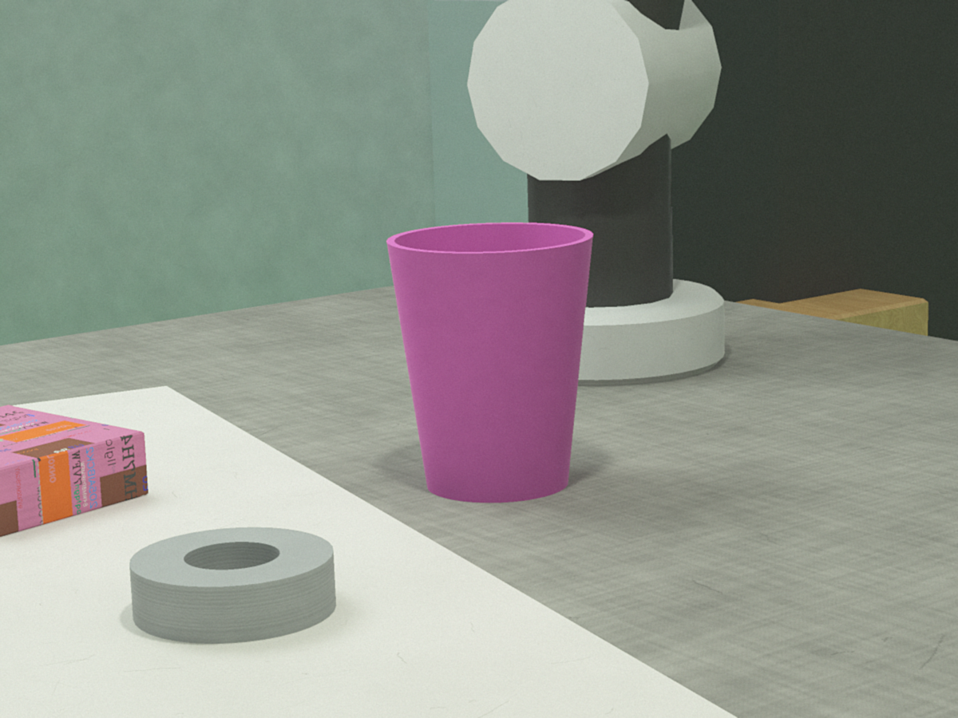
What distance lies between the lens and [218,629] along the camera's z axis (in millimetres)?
672

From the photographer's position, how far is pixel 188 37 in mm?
3272

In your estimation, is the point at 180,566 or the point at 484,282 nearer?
the point at 180,566

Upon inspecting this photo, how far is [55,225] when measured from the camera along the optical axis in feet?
11.11

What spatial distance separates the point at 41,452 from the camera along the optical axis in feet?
2.69

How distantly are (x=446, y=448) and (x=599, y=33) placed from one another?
10.38 inches

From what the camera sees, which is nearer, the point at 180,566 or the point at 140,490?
the point at 180,566

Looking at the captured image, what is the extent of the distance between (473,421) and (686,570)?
0.12 meters

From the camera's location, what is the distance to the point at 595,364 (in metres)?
1.02

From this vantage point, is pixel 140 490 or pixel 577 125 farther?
pixel 577 125

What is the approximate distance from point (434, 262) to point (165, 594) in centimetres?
18.9

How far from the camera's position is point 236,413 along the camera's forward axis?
997 millimetres

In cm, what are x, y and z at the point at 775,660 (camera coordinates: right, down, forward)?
(9.0, 9.2, 64.3)

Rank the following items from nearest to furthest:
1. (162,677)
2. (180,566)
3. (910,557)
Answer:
(162,677)
(180,566)
(910,557)

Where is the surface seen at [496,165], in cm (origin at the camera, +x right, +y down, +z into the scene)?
(2.1, -24.0, 261.0)

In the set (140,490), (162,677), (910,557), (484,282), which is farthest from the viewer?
(140,490)

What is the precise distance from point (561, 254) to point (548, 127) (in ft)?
0.73

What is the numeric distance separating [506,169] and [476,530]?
182.8cm

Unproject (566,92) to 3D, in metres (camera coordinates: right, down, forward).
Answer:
(0.042, -0.128, 1.011)

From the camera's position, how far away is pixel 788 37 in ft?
7.69

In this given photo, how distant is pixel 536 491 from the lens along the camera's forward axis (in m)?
0.83

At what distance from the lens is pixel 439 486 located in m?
0.84

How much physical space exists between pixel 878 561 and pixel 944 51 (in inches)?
73.24
